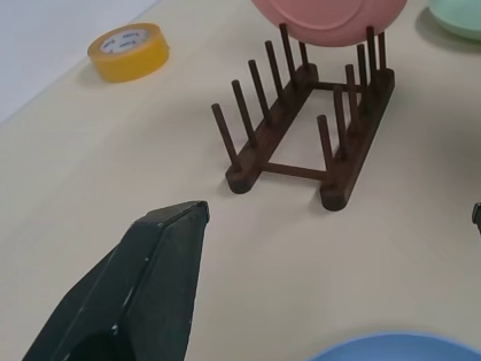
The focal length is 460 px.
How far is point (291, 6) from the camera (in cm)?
41.9
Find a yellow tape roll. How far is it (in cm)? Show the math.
Location: (126, 54)
Opposite edges: (95, 68), (163, 37)
Apparent size = √((163 - 95)² + (68 - 37)²) = 75 px
Actual size ≈ 10.1 cm
Depth = focal length × actual size / apparent size = 460 × 10.1 / 75 = 61.9 cm
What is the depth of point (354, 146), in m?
0.421
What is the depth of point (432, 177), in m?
0.405
